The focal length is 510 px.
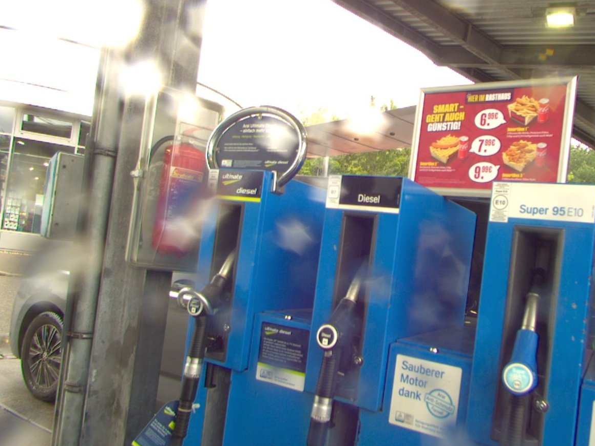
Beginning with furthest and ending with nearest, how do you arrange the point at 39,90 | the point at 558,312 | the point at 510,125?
the point at 39,90, the point at 558,312, the point at 510,125

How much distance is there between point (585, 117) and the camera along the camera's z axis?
1201 millimetres

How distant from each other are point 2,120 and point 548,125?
696 inches

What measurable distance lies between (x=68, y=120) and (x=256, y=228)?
14.1 metres

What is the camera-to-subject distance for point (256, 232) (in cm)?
142

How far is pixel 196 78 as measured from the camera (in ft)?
6.64

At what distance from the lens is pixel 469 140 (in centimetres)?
143

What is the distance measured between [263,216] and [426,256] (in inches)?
17.4

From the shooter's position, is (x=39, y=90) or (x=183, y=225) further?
(x=39, y=90)

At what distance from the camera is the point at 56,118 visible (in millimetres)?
13889

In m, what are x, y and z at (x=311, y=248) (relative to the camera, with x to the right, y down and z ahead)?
(0.04, 0.07, 1.52)

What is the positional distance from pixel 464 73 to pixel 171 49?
124 cm

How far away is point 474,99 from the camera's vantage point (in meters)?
1.24

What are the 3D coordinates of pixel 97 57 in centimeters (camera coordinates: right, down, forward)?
(-83, -66, 219)

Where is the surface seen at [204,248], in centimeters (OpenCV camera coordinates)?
(-35, 9, 193)

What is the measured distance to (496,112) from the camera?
126 centimetres

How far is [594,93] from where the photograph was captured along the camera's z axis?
3.99 ft

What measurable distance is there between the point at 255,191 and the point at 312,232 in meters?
0.22

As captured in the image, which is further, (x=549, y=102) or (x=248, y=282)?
(x=248, y=282)

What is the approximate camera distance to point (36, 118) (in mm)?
14952

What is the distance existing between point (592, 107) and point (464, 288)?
627 mm

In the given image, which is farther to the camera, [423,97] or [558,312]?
[558,312]

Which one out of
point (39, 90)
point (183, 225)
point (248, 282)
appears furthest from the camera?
point (39, 90)
